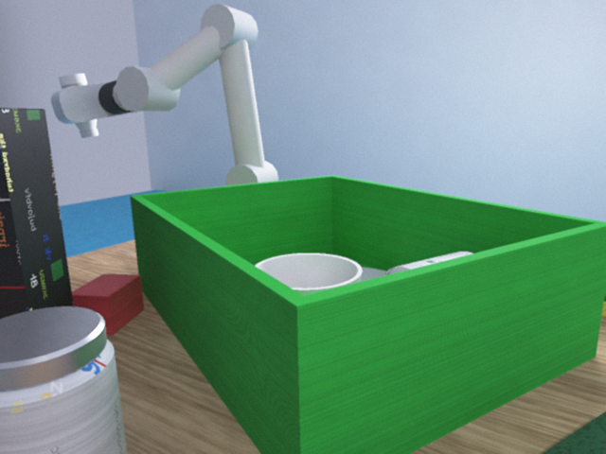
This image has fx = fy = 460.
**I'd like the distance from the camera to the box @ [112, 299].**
The depth is 45.6cm.

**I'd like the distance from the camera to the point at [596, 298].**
The depth is 38.1cm.

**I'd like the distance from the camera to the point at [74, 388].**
The depth is 23.0cm.

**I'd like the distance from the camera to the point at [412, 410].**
The depth is 28.5cm.

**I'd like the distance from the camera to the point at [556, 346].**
The depth is 36.2cm.

